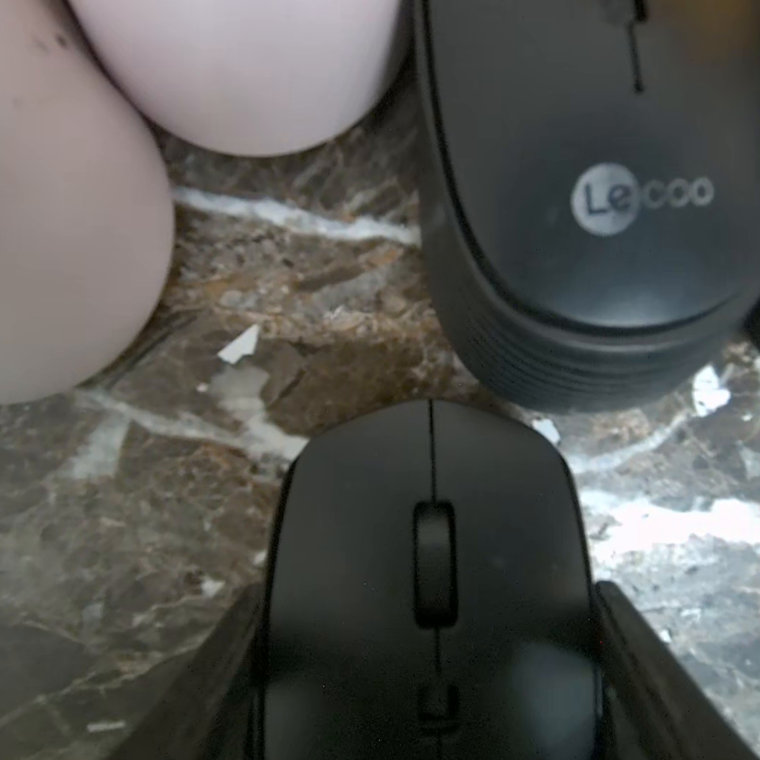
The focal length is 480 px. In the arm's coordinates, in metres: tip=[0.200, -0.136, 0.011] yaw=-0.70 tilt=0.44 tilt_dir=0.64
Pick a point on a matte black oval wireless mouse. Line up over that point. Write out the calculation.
Matte black oval wireless mouse: pixel (429, 633)
Spot straight below the gripper: (426, 611)
Offset right in the image ≈ -0.002 m
Offset up in the image ≈ 0.007 m (measured parallel to the ground, though from here the point appears below the landing spot)
Image right, in the arm's axes = (cos(yaw), sin(yaw)) = (cos(-0.70), sin(-0.70)) = (0.765, -0.644)
Image up, in the arm's axes = (-sin(yaw), cos(yaw)) = (0.644, 0.765)
Move = offset right · image right + offset up · image up = -0.002 · (0.765, -0.644) + 0.007 · (0.644, 0.765) = (0.003, 0.007) m
Target = tip + move = (0.200, -0.136) + (0.003, 0.007) = (0.203, -0.129) m
Length of the move = √(0.003² + 0.007²) = 0.008 m
Lined up before the move (within 0.02 m)? 0.008 < 0.02, so yes
